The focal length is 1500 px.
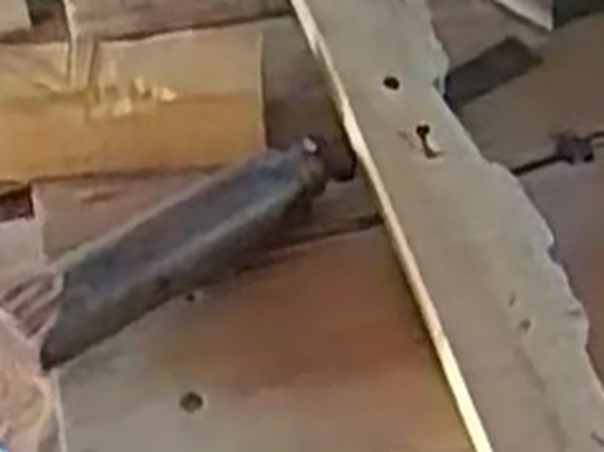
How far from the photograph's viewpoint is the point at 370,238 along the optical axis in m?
0.567

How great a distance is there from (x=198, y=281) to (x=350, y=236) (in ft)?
0.195

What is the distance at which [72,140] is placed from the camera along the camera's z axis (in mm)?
600

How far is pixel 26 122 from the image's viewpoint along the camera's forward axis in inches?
23.48

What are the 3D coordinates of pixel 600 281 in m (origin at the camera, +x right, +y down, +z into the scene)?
(0.110, 0.021, 0.548)

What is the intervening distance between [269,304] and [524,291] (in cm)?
9.8

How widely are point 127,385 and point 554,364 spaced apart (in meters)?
0.147

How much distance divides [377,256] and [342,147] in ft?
0.190

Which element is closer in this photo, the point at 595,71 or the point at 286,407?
the point at 286,407

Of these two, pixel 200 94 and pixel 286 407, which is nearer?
pixel 286 407

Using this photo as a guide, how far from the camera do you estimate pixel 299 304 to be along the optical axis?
552 millimetres

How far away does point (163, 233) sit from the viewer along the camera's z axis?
0.540m

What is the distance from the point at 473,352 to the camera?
0.507 metres

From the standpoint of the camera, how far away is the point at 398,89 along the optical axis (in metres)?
0.582

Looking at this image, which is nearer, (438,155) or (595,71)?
(438,155)

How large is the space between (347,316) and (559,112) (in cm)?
14.3

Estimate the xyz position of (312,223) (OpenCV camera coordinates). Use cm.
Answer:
(0.4, -0.1, 57.0)

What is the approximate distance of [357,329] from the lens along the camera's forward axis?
1.773ft

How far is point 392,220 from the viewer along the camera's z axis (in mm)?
551

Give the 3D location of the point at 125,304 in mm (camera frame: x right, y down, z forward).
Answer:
(-61, 27, 536)

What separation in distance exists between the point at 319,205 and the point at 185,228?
0.055 metres
